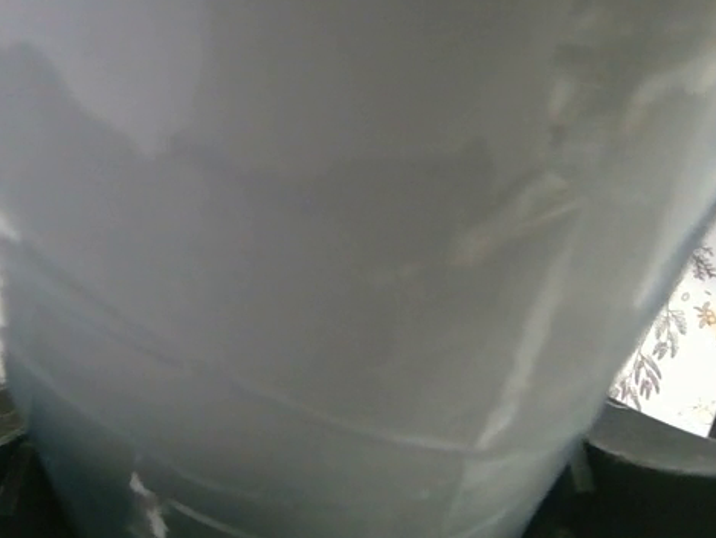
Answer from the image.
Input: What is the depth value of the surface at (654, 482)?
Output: It's 6.3 cm away.
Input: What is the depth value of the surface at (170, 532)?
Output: It's 8.3 cm away.
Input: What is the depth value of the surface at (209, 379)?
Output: It's 6.8 cm away.
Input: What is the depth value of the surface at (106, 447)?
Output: It's 7.6 cm away.
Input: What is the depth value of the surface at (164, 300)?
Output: It's 6.5 cm away.
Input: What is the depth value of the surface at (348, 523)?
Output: It's 7.9 cm away.
